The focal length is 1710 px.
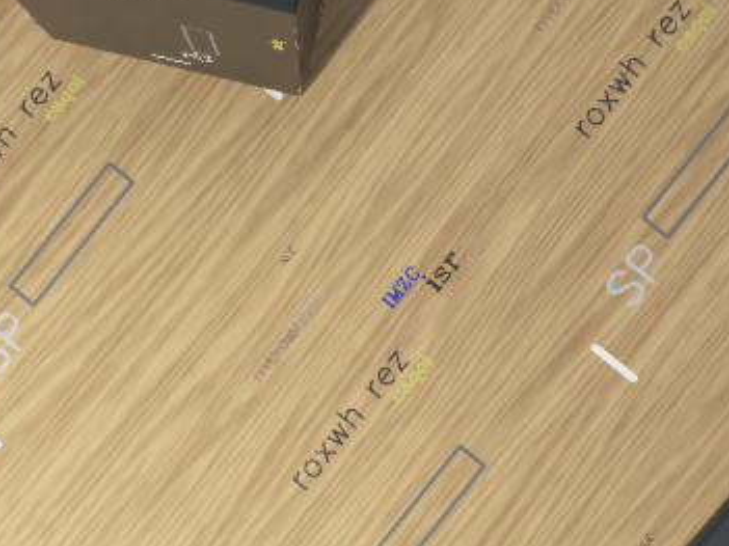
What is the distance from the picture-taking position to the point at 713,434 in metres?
0.601

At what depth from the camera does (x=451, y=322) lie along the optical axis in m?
0.600

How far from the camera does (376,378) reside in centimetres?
59.9

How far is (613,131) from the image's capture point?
1.981ft

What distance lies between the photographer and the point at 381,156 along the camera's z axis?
60.1 cm
